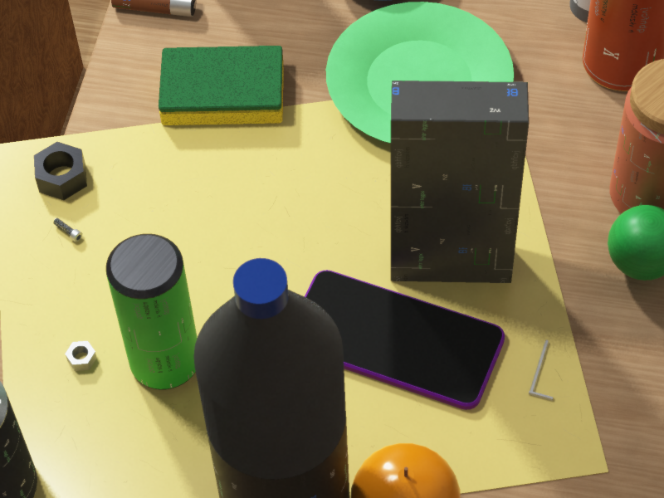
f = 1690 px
Operator: How far apart, point to point, are the phone at column 409, row 339 and the point at column 286, row 18? Report lengths in metres. Number only.
Robot: 0.34
Operator: Camera-to-box at column 456, row 179 range? Report lengths in metres. Number only.
Robot: 1.19
Operator: Which of the point at column 286, row 18 and the hex key at column 537, row 373 is at the greater distance from the camera?
Robot: point at column 286, row 18
Operator: What's the depth of the nut at column 78, row 349 in this frame? Report lengths in metres. Number only.
Robot: 1.27
Operator: Estimate how far from the lens the phone at column 409, row 339 is. Report lengths in metres. Number only.
Robot: 1.26
Operator: the point at column 505, row 275 further than 2.7 m from cam
Robot: No.
